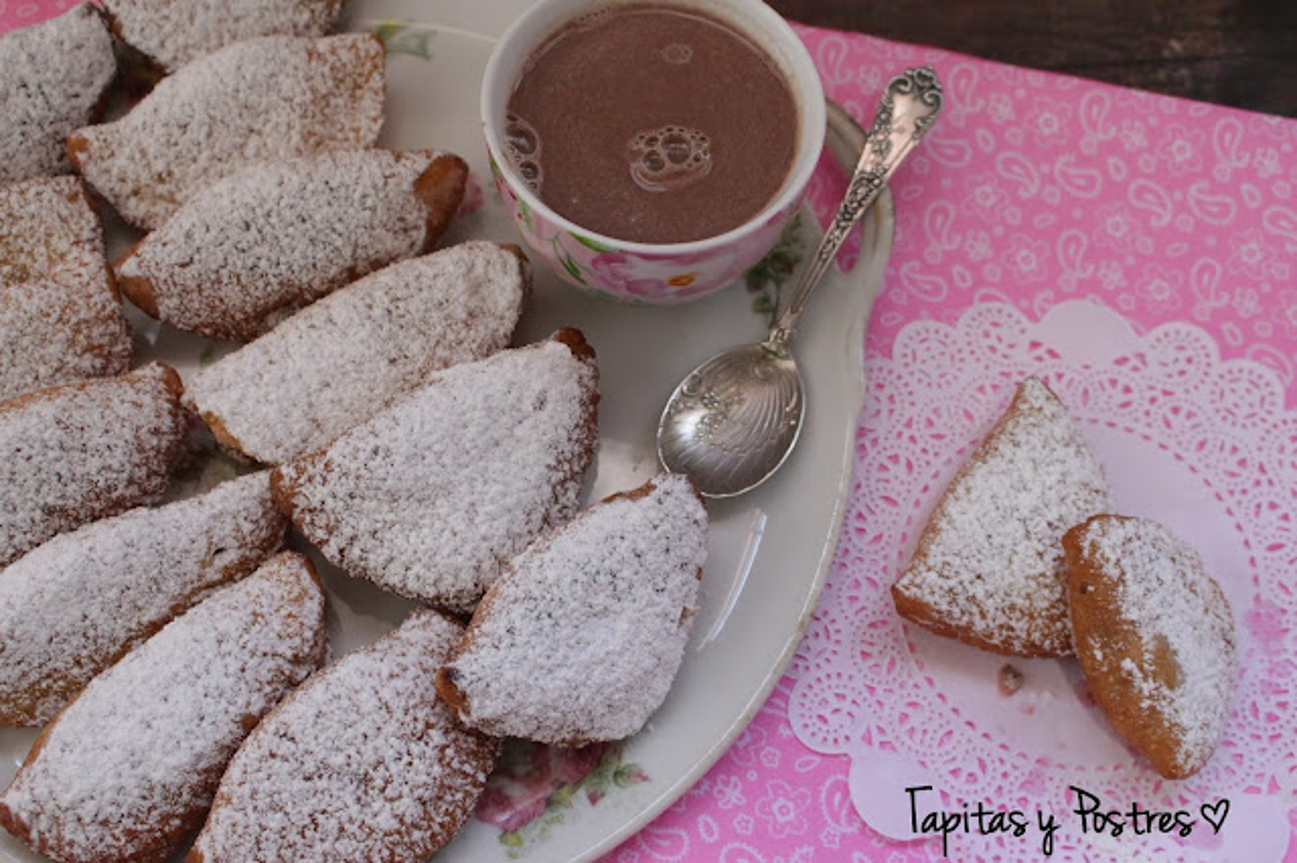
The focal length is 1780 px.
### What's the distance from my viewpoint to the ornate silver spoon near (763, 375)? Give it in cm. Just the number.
46.4

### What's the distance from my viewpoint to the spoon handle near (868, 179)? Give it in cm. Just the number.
48.1

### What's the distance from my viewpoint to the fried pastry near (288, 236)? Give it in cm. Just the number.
46.1

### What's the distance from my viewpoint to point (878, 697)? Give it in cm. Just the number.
45.1

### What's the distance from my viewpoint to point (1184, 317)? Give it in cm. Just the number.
48.8

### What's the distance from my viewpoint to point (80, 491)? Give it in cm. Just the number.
44.3

